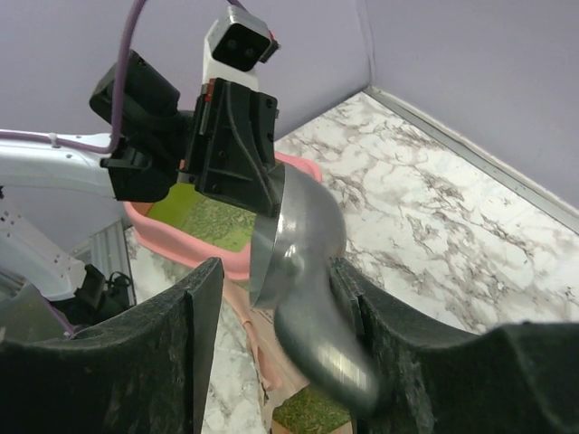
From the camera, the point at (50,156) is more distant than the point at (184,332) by 291 mm.
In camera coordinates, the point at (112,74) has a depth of 336 mm.
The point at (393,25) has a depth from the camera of 742 mm.
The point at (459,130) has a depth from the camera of 730 mm.
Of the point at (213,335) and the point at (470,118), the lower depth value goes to the point at (213,335).
